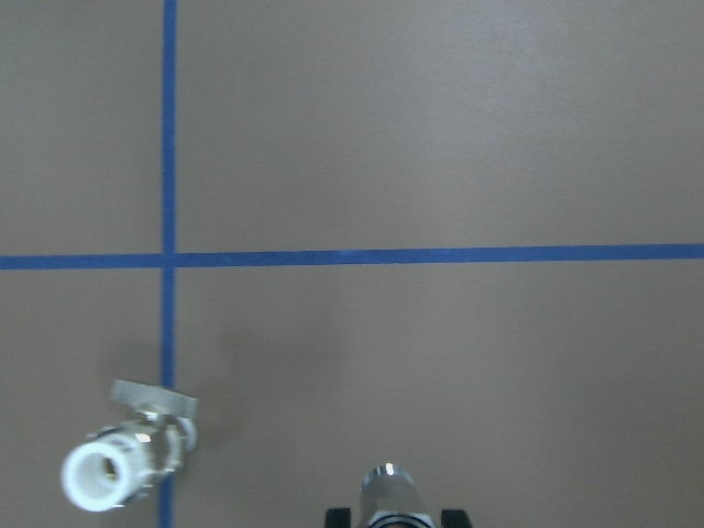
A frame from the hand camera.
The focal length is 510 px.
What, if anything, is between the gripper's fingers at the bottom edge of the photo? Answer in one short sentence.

A shiny metal cylindrical part is between the gripper's fingers.

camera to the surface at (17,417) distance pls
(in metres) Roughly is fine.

Approx. 0.35m

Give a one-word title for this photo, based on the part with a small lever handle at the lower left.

Valve

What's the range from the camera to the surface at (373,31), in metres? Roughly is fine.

Approx. 0.36m

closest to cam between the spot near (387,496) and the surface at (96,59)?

The spot near (387,496)

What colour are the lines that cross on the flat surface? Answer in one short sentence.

The lines are blue.

